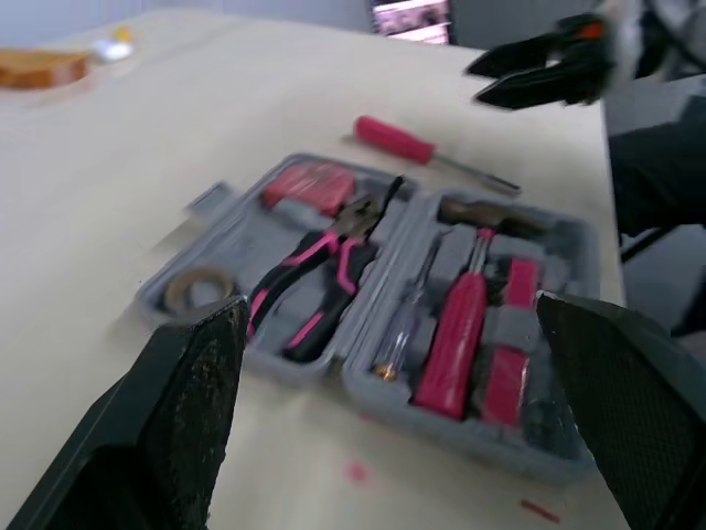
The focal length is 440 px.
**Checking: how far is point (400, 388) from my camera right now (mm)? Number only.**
205

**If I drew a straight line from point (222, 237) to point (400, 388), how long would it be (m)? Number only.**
0.158

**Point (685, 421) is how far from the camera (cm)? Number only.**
5.8

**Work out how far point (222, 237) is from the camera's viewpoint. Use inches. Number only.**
11.4

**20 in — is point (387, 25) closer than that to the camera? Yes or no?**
No

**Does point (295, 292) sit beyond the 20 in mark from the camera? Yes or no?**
No

